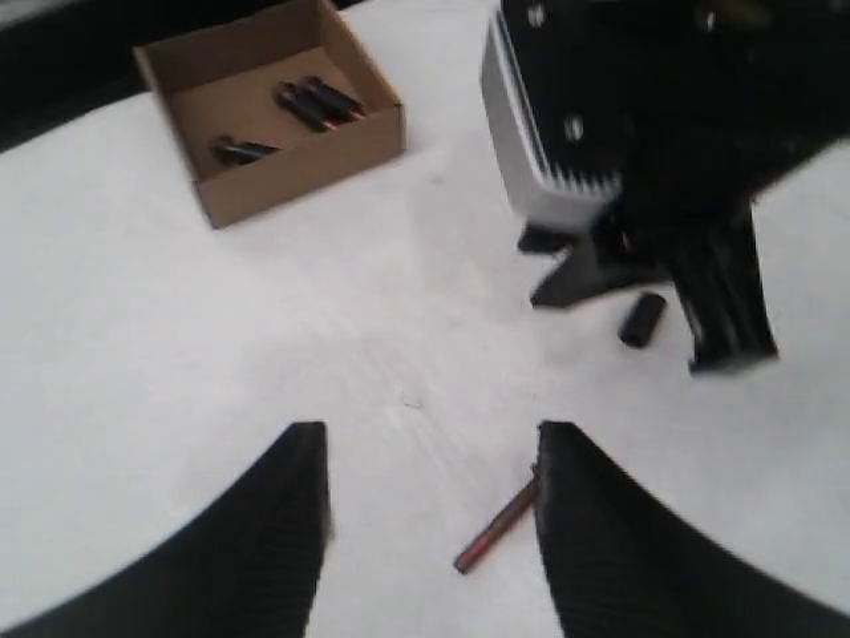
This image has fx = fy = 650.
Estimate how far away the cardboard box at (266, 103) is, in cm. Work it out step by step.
Real size ~ 16.3 cm
Endpoints: (176, 139), (372, 61)
Size in the image = sqrt((372 - 176)**2 + (139 - 61)**2) = 211 px
Distance = focal length * real size / size in the image = 650 * 16.3 / 211 = 50.2 cm
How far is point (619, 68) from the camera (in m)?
0.174
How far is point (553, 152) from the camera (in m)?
0.173
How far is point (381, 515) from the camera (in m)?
0.359
